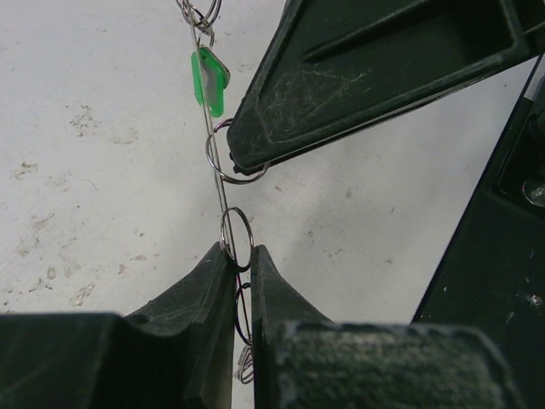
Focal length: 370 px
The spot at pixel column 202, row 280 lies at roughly 100 millimeters from the camera.
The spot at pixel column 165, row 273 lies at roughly 296 millimeters from the camera.
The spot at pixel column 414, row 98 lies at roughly 104 millimeters from the camera.
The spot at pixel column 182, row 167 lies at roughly 340 millimeters from the camera.
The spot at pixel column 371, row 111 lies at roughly 107 millimeters from the camera.
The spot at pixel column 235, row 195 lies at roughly 334 millimeters from the camera.
